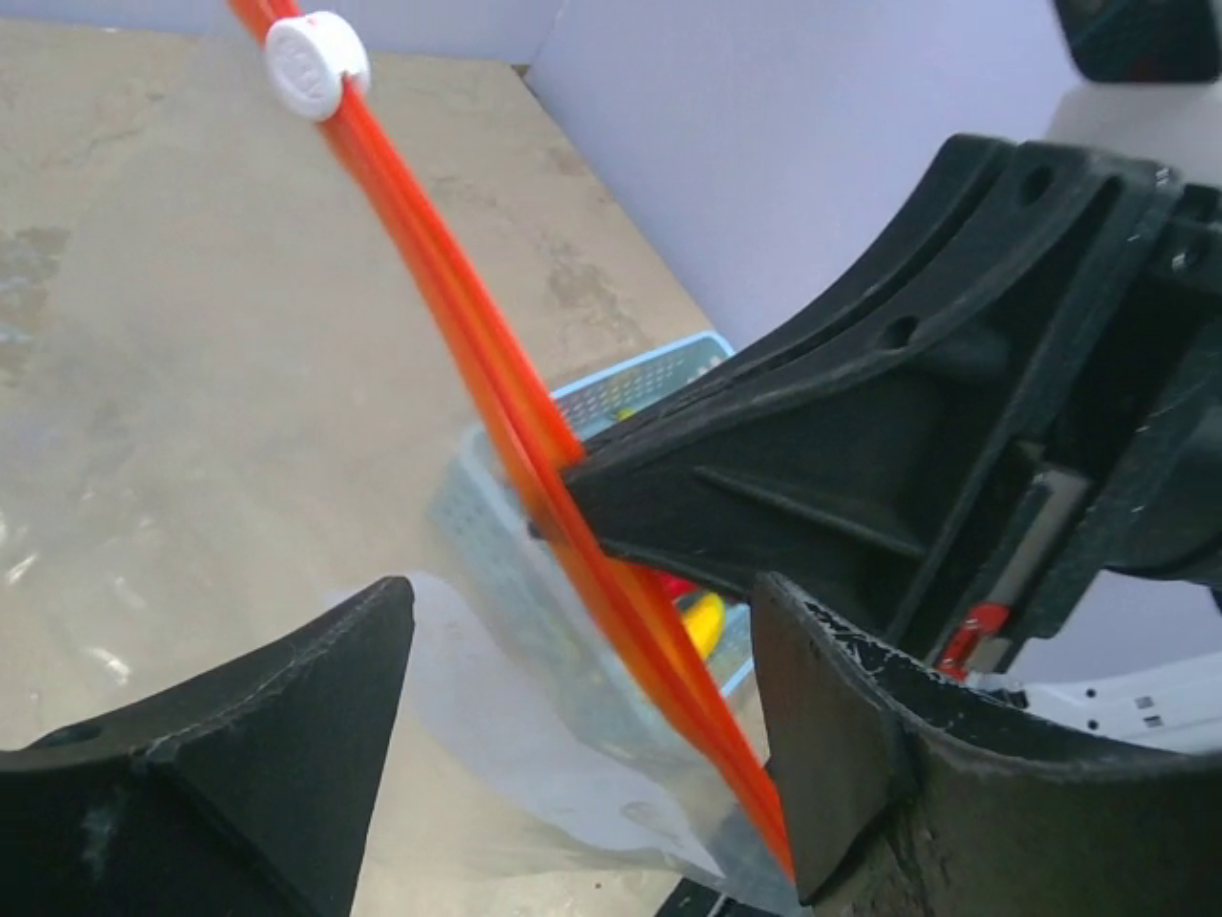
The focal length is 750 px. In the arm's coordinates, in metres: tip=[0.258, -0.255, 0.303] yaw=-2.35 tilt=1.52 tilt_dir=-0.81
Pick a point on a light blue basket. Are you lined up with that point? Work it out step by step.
Light blue basket: at (524, 606)
Going straight down, the gripper lands at: (257, 855)
Gap right in the picture ≈ 0.103 m
Gap up in the picture ≈ 0.137 m
Picture right, in the arm's axes = (cos(yaw), sin(yaw)) = (cos(-2.35), sin(-2.35)) = (-0.703, -0.711)
Picture up, in the arm's axes = (-sin(yaw), cos(yaw)) = (0.711, -0.703)
Move = gap right × picture right + gap up × picture up = 0.103 × (-0.703, -0.711) + 0.137 × (0.711, -0.703) = (0.025, -0.170) m
New position = tip + move = (0.258, -0.255) + (0.025, -0.170) = (0.283, -0.425) m
Length of the move = √(0.025² + (-0.170)²) = 0.172 m
Lined up (within 0.02 m)? 0.172 ≥ 0.02, so no
